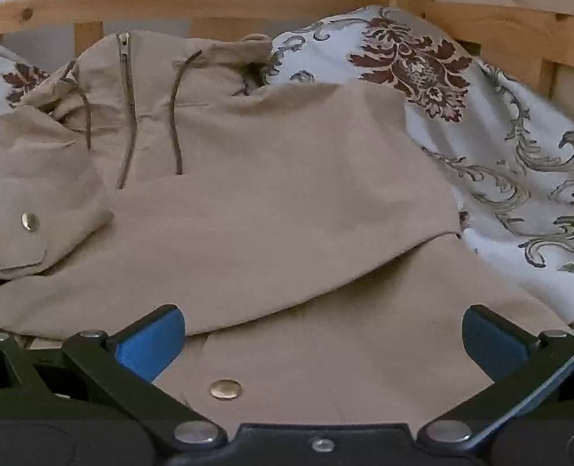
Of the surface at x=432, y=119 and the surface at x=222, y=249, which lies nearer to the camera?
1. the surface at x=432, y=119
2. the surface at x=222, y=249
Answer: 2
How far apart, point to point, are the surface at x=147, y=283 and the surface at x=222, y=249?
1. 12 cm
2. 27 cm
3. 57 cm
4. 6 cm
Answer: 4
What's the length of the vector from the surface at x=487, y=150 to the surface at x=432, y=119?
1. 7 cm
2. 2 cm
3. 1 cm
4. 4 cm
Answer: 1
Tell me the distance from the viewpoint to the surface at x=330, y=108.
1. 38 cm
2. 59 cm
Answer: 1
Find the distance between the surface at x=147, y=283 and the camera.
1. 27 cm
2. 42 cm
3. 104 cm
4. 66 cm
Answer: 1
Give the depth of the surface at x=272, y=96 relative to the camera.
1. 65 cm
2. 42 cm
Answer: 2
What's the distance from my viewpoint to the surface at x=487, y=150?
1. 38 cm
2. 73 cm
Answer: 1
